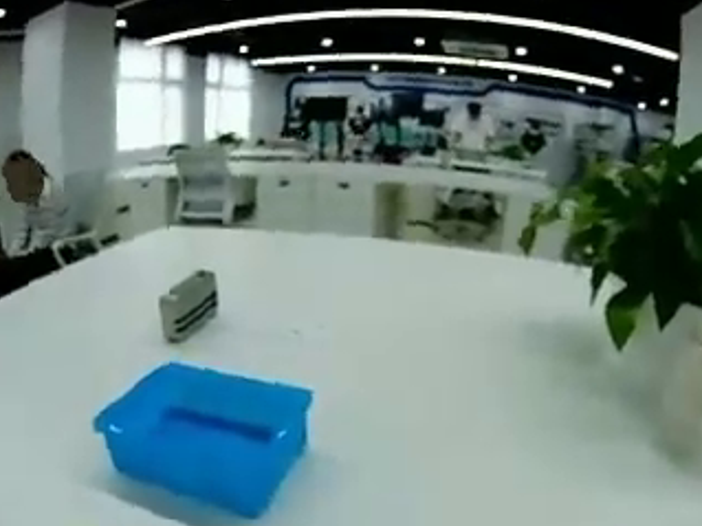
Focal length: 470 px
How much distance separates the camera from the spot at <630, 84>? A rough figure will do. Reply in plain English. Maybe 15 ft.
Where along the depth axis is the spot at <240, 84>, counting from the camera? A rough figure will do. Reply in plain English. It's 19 ft away.
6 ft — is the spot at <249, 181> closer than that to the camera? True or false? False.
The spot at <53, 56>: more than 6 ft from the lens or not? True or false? True.
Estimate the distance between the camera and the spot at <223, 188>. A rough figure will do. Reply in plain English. Looks like 10 ft.
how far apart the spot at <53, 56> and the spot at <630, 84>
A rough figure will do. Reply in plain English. Roughly 20 ft in a straight line.
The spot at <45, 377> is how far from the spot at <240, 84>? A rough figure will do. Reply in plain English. Close to 19 ft.
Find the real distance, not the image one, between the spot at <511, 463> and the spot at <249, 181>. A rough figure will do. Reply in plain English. Approximately 10 ft.
